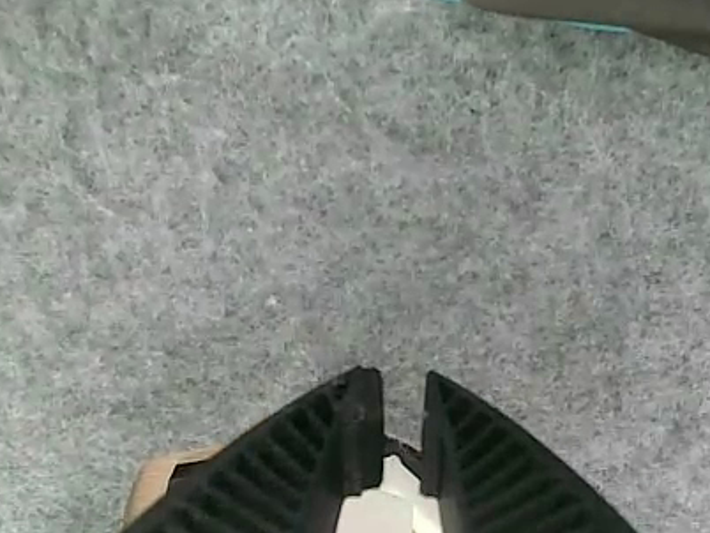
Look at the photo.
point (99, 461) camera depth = 9.6 in
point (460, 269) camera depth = 8.2 in
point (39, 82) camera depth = 7.9 in
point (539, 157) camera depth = 7.6 in
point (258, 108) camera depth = 7.7 in
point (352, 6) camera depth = 7.3 in
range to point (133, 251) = 8.5 in
